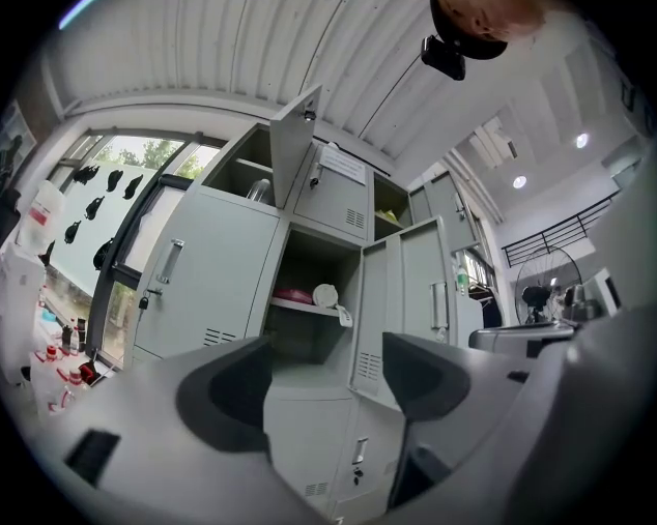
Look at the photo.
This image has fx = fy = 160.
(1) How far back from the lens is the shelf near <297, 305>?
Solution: Roughly 16.7 inches.
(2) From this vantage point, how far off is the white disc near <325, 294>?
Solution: About 20.7 inches from the camera.
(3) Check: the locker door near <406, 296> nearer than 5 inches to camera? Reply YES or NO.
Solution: NO
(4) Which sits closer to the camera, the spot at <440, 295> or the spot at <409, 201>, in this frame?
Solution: The spot at <440, 295>, I think.
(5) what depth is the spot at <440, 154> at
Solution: Maybe 45.7 inches.
